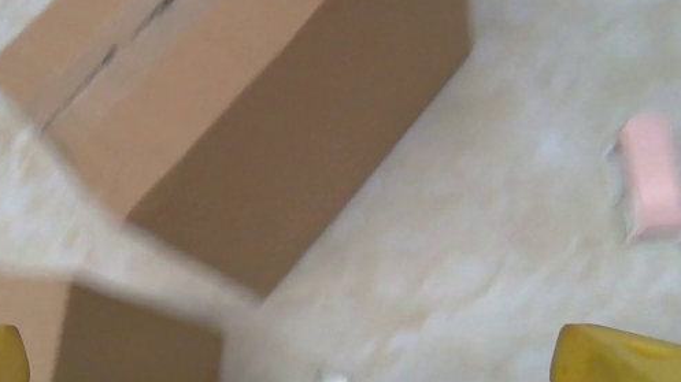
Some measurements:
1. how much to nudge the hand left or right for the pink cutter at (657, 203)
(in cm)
right: 19cm
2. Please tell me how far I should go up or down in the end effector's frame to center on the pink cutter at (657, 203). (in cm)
down: 8cm
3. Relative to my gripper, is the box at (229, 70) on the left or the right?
left
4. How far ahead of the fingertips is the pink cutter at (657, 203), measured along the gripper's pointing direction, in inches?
around 7in
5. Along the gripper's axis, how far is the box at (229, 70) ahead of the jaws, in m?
around 0.15m
